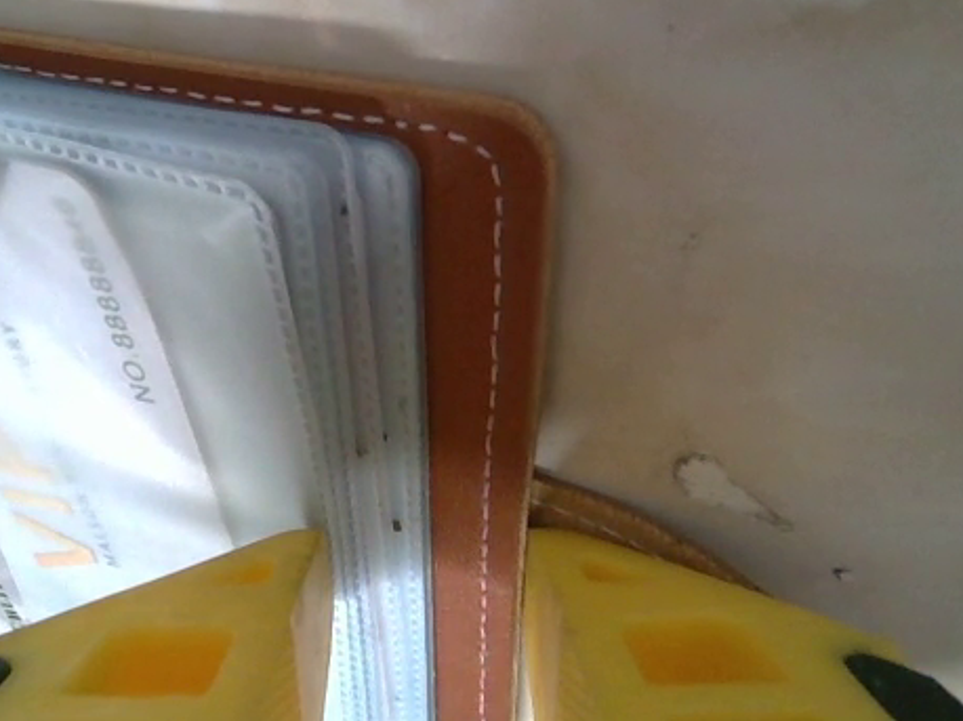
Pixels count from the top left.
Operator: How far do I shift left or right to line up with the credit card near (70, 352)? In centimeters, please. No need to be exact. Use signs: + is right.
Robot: -4
